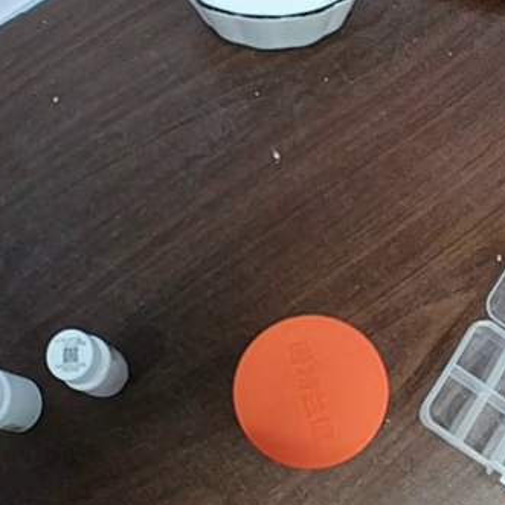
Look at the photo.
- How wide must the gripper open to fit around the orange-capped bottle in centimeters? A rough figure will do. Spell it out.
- Five centimetres
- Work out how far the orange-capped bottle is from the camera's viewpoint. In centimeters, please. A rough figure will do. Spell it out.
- Sixteen centimetres
